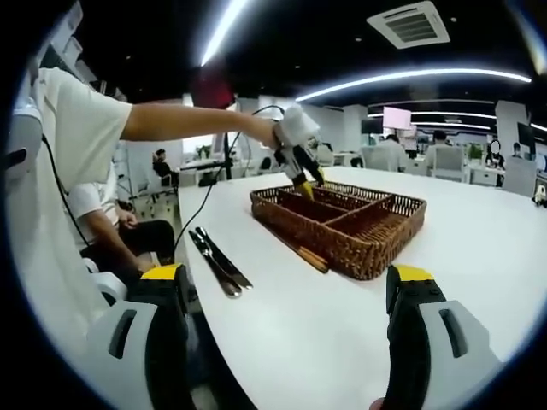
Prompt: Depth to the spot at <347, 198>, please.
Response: 39.1 centimetres.

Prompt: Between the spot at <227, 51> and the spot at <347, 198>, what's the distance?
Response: Roughly 309.2 centimetres.

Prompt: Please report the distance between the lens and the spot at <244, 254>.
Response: Around 26.7 centimetres.

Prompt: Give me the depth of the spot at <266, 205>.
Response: Maybe 34.6 centimetres.

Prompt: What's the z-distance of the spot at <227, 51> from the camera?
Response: 218.4 centimetres from the camera.

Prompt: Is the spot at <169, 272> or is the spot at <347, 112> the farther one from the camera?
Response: My answer is the spot at <347, 112>.

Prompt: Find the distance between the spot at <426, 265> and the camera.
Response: Around 17.5 centimetres.

